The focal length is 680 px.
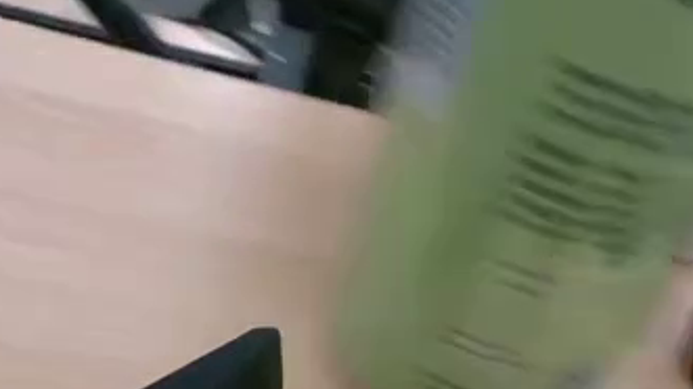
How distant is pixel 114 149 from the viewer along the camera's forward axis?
207 millimetres

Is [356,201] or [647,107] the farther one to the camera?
[356,201]

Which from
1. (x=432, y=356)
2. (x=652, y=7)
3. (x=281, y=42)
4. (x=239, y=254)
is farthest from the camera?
(x=281, y=42)

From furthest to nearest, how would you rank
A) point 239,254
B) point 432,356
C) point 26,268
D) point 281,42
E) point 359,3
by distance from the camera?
1. point 281,42
2. point 359,3
3. point 239,254
4. point 26,268
5. point 432,356

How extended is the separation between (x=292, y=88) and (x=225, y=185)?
15.04 inches

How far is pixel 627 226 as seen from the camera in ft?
0.36

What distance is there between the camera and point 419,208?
0.12 metres

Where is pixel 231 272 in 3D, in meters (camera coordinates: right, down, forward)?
(-0.028, 0.020, 0.174)

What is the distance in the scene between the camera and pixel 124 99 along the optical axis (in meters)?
0.23

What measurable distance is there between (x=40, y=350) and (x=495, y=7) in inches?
4.25

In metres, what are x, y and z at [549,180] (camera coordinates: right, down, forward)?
(0.033, -0.002, 0.106)

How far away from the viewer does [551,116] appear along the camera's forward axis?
102 mm

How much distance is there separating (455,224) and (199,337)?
67 millimetres

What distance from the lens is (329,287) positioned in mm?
179

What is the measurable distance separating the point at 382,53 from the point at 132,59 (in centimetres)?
31.0

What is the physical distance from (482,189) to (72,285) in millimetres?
96

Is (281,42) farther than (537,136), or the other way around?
(281,42)

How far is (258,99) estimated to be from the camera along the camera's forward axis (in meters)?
0.26

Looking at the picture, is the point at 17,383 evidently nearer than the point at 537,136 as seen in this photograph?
No

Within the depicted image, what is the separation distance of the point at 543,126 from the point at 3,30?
0.21 m

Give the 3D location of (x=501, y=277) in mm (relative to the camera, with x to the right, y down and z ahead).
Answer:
(27, 15, 117)

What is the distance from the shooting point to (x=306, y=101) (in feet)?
0.90

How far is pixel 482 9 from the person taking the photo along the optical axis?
0.340 feet
